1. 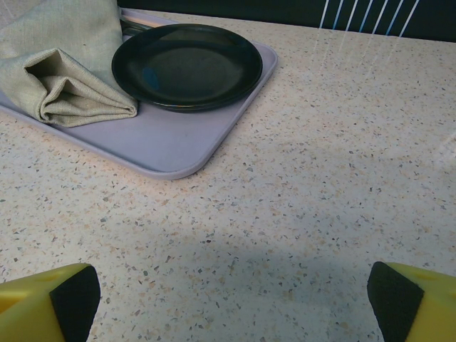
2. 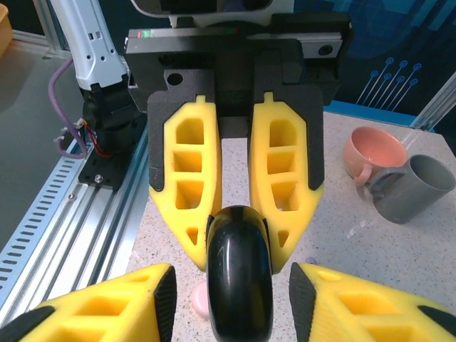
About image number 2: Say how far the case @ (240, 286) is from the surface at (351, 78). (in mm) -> 790
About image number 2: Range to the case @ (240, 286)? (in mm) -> 77
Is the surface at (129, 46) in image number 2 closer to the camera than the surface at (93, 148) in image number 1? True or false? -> True
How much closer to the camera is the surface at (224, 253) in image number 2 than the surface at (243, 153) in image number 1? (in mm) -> 153
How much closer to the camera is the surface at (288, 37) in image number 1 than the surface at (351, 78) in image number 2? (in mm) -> 368
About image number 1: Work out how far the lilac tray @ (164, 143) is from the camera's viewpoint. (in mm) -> 234
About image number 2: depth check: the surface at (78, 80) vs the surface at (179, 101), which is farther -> surface at (78, 80)
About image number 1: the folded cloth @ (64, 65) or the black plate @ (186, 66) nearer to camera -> folded cloth
